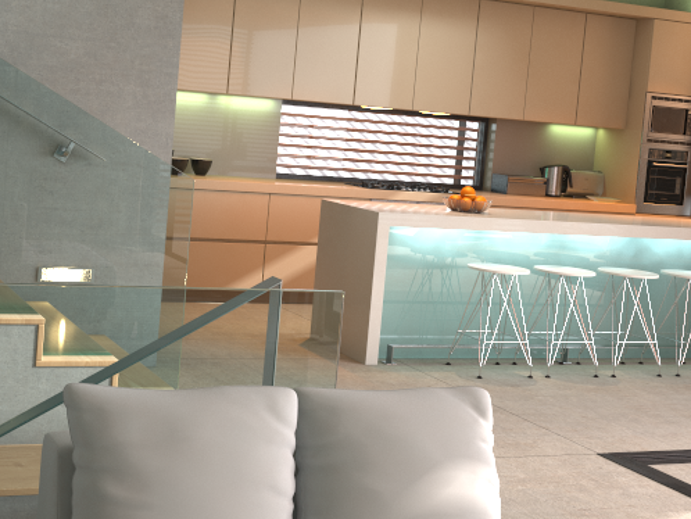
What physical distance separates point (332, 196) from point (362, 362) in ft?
7.44

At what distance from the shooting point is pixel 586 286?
8.08m

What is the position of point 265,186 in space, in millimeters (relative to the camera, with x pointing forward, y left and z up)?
(9012, 589, 539)

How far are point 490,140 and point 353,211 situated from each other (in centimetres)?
347

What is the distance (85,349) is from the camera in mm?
2942

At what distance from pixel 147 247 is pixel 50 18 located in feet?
5.49

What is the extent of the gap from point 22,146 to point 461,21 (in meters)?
5.58

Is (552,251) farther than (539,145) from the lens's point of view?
No

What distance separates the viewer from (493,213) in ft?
26.1

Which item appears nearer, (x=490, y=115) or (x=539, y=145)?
(x=490, y=115)

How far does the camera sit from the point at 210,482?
2355mm

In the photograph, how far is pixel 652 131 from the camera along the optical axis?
34.5 feet

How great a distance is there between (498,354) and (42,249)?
11.5ft

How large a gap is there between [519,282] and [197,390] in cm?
558

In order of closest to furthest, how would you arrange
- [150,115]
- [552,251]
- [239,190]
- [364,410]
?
[364,410] → [150,115] → [552,251] → [239,190]

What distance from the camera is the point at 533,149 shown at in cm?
1074

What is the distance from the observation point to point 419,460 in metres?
2.57

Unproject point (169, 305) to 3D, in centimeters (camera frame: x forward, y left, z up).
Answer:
(302, 43, -11)

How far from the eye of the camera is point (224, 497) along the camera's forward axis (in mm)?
2364

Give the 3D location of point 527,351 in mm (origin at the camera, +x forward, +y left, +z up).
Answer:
(7950, -1160, -583)

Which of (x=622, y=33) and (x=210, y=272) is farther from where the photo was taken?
(x=622, y=33)

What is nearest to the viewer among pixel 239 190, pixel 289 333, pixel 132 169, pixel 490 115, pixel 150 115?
pixel 289 333

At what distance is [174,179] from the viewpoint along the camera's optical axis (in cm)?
519
